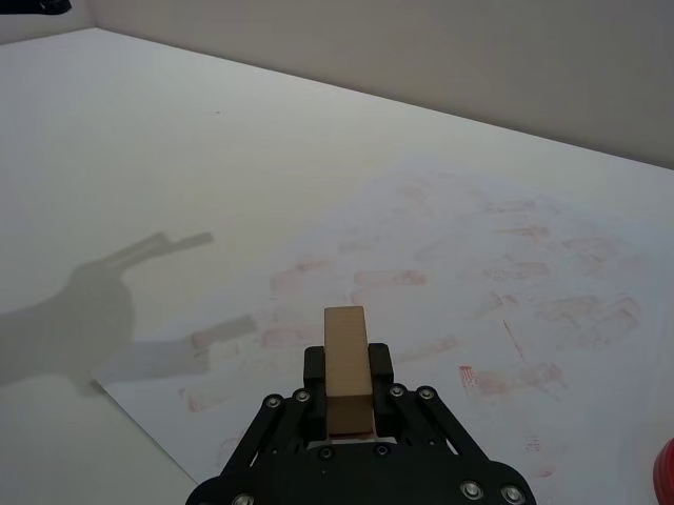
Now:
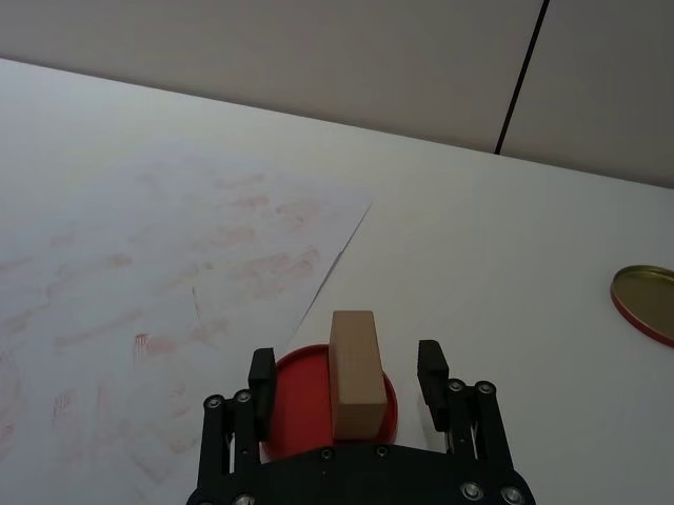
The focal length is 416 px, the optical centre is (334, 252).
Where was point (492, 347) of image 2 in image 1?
out of view
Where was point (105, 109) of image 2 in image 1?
[344, 119]
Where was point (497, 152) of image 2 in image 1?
out of view
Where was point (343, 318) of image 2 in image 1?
moved
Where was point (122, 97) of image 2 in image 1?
[355, 108]
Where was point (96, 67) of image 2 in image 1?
[325, 78]
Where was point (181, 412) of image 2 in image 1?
[547, 473]
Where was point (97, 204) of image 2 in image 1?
[369, 214]
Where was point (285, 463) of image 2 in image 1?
on the gripper
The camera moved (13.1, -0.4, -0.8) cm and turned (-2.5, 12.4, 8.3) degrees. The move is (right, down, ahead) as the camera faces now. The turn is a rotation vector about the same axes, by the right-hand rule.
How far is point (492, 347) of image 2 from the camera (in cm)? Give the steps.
In image 1: out of view, so can't triangulate
Estimated depth ~ 22.7 cm
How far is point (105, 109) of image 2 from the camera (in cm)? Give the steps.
In image 1: (344, 119)
Lens distortion: small
Without the rotation = (344, 119) rotated by (2.5, -12.4, -8.3) degrees = (231, 102)
Parallax in x = 231 - 105 = 126 px
Pixels from centre = 231 - 334 = -103 px
Depth = (focal length * move right - pixels from centre * move ahead) / parallax = (416 * 13.1 - (-103) * (-0.8)) / 126 = (5449.6 - 82.4) / 126 = 5367.2 / 126 = 42.6 cm
